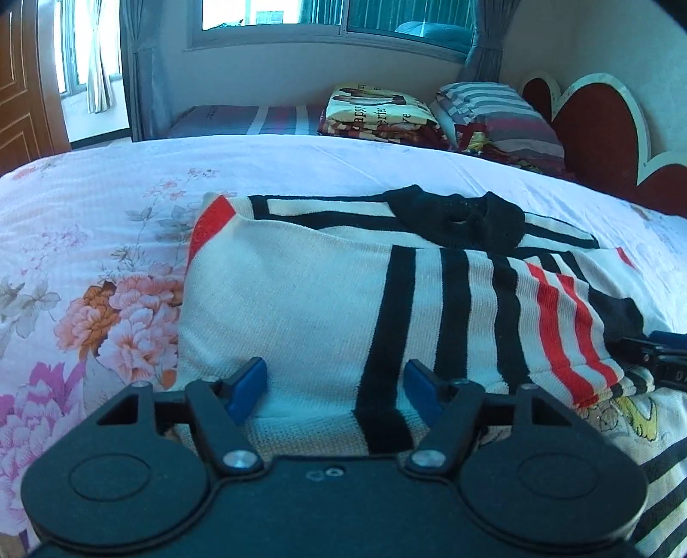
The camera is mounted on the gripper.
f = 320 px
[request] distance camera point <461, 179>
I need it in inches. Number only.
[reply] 14.2
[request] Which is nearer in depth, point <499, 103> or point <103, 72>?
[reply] point <499, 103>
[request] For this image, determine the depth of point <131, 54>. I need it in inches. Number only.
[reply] 41.4
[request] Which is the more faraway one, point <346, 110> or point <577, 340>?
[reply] point <346, 110>
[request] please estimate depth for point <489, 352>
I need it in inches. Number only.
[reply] 6.4
